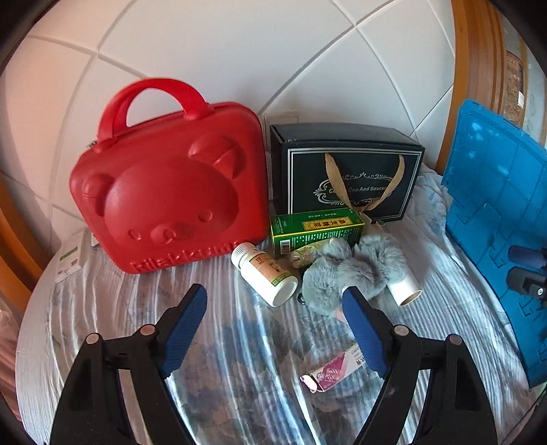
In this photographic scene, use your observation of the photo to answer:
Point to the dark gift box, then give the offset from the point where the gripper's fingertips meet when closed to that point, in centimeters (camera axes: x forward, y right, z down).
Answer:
[348, 174], offset (18.2, 12.3, -12.6)

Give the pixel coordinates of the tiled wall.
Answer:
(239, 51)

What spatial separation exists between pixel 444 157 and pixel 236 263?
0.825m

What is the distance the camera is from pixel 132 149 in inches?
7.47

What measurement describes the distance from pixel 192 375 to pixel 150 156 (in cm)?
27.2

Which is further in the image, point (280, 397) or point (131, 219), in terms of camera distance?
point (131, 219)

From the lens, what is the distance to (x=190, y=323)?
0.090 meters

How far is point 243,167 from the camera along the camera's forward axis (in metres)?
0.243

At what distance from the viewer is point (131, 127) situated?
0.696 feet

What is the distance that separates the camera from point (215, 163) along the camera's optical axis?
0.737 ft

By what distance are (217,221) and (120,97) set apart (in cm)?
21.2

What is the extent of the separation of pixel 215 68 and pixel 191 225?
32.6 centimetres

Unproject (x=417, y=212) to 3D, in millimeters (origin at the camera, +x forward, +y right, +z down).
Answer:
(412, 345, -46)

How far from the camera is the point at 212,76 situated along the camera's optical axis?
1.081 ft

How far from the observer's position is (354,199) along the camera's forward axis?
34.8 cm

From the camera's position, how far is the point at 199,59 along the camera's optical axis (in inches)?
11.59

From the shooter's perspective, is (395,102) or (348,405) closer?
(348,405)

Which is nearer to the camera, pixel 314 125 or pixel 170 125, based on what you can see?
pixel 170 125

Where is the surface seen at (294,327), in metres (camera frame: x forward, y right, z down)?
(0.262, 0.030, 0.129)
